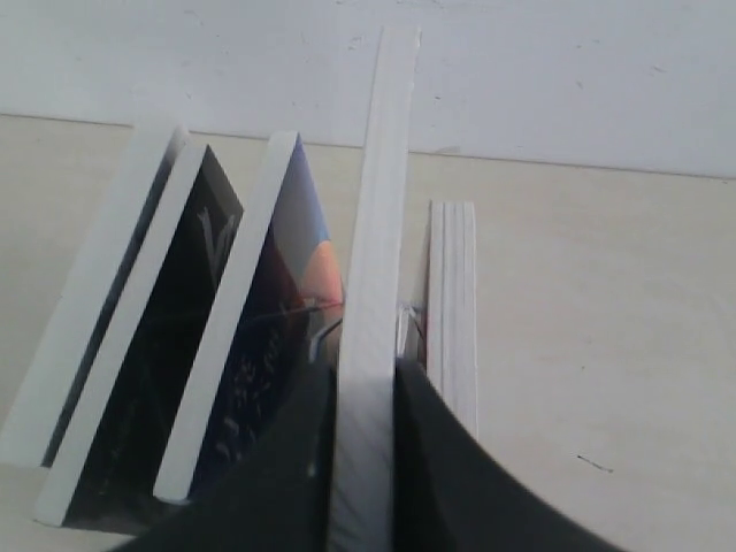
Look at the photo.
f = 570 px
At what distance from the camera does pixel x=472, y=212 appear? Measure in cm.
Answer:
21.1 centimeters
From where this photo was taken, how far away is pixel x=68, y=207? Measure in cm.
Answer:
48.6 centimeters
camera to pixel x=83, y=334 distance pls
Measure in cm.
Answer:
19.5 centimeters
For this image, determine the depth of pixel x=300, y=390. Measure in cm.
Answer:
10.1 centimeters
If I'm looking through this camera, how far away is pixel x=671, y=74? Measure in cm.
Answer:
37.9 centimeters
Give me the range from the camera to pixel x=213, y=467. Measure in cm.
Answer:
18.7 centimeters
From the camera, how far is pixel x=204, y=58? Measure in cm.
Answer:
43.2 centimeters
